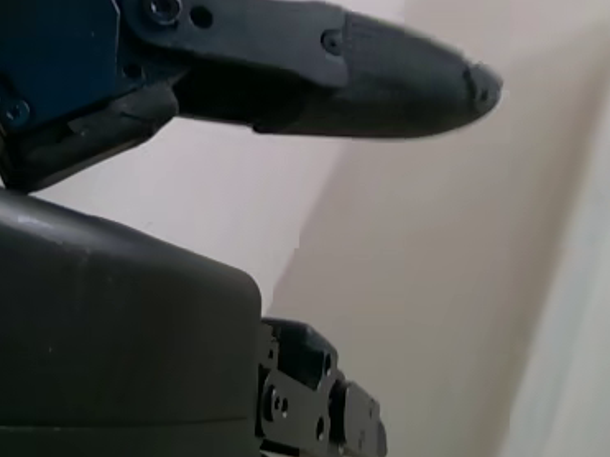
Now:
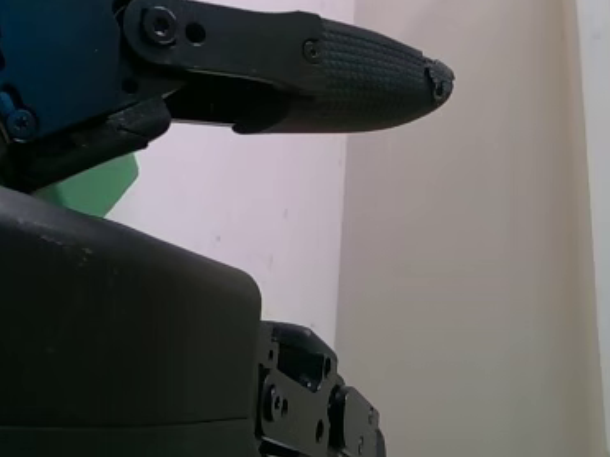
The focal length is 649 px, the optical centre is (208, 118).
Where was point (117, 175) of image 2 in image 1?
hidden
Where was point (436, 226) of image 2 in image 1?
[380, 311]
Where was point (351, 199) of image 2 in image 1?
[307, 254]
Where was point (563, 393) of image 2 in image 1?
out of view
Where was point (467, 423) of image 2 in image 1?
out of view
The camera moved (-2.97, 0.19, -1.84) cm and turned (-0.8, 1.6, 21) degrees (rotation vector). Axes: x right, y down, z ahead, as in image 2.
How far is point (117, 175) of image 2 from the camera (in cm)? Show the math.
Same point in image 1: hidden, so can't triangulate
Depth ≈ 22.3 cm
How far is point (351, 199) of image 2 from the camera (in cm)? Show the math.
Same point in image 1: (307, 254)
Lens distortion: small
With the camera's turn undone = (307, 254) rotated by (0.8, -1.6, -21) degrees = (329, 203)
Shift in x = 329 - 351 = -22 px
Pixels from centre = 329 - 208 = 121 px
Depth = (focal length * move right - pixels from centre * move ahead) / shift = (649 * (-2.97) - 121 * (-1.84)) / (-22) = (-1927.53 - (-222.64)) / (-22) = -1704.89 / (-22) = 77.5 cm
